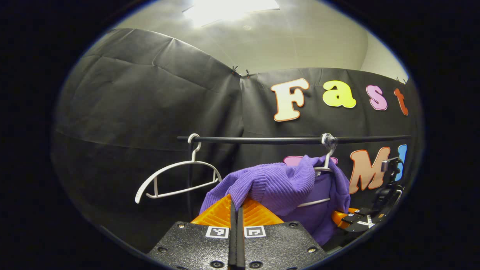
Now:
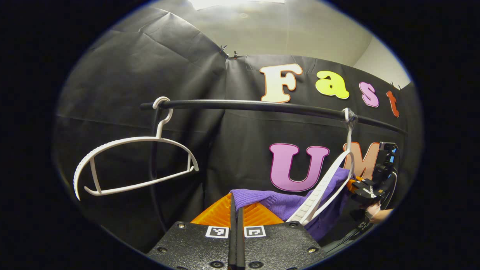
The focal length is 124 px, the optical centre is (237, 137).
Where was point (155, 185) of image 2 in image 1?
[191, 191]
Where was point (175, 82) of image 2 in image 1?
[198, 111]
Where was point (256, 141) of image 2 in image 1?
[272, 155]
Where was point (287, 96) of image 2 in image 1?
[297, 113]
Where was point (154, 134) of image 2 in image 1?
[190, 159]
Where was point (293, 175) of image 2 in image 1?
hidden
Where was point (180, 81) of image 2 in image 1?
[202, 109]
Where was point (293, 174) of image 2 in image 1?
hidden
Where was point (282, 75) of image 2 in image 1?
[291, 92]
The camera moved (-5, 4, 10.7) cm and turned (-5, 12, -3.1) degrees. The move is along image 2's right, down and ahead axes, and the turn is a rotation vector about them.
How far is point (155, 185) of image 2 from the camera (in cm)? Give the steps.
In image 1: (191, 191)
Lens distortion: too large to triangulate
Depth by eye ≈ 18.8 cm
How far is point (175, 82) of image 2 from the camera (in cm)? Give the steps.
In image 1: (198, 111)
Lens distortion: too large to triangulate
Depth by eye ≈ 39.7 cm
